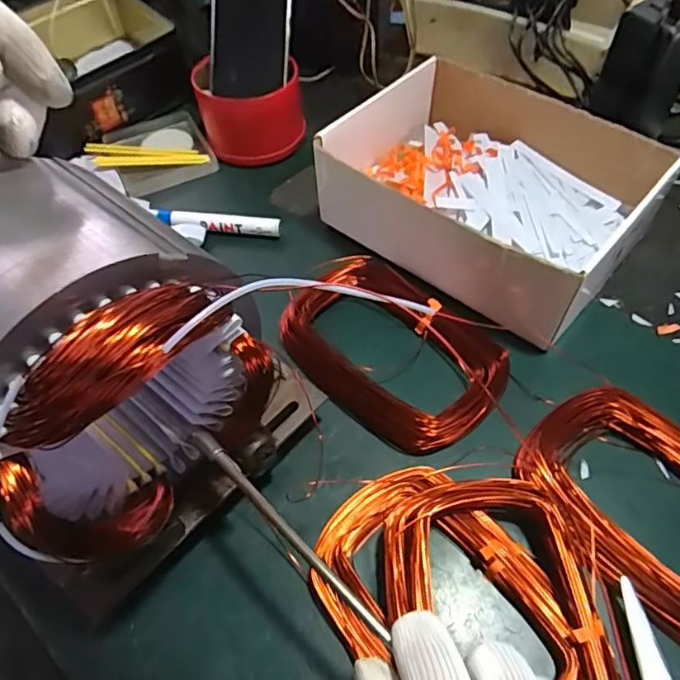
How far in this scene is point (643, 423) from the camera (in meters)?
0.350

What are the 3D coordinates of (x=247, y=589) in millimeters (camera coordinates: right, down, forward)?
(-59, 161, 313)

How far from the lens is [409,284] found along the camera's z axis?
441mm

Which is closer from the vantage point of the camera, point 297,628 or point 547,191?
point 297,628

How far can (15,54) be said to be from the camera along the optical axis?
231 millimetres

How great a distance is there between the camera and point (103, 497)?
0.261 m

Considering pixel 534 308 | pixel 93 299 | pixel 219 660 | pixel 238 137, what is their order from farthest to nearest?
pixel 238 137
pixel 534 308
pixel 219 660
pixel 93 299

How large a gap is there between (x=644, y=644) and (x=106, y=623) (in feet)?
1.046

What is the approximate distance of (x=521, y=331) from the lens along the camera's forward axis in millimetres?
413

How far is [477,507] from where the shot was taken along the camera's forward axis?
318 mm

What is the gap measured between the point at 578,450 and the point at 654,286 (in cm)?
18.5

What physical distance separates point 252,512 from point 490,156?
0.377 metres

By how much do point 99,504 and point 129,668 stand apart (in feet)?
0.376

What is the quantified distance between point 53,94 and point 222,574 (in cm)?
27.0

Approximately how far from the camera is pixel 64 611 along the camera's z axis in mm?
309

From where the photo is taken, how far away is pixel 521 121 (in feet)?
1.637

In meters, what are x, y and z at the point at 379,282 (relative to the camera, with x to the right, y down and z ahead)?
(0.033, -0.043, 0.442)

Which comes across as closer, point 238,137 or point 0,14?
point 0,14

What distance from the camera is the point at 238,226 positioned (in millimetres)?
507

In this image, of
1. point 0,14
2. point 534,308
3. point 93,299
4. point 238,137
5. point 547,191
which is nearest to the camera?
point 93,299

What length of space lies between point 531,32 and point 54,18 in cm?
52.0

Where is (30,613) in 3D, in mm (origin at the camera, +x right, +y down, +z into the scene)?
(-197, 175, 312)

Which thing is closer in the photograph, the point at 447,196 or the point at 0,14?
the point at 0,14
